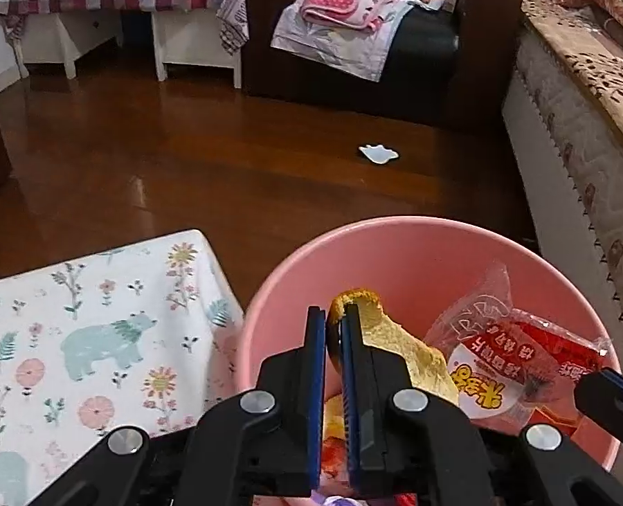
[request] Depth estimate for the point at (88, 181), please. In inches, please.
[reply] 44.9 in
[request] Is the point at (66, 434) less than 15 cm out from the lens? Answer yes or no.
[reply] No
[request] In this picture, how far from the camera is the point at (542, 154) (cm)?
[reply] 90.4 cm
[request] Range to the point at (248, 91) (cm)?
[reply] 149.8 cm
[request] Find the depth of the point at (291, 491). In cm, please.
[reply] 7.1 cm
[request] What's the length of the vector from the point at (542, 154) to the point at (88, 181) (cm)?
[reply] 124.9 cm
